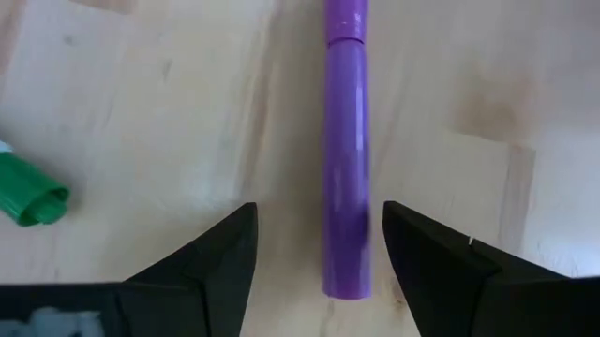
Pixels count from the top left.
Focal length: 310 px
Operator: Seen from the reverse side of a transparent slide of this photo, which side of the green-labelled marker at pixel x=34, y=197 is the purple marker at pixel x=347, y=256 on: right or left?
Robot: left
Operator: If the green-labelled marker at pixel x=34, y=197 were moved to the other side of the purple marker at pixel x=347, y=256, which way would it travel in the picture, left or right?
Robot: right
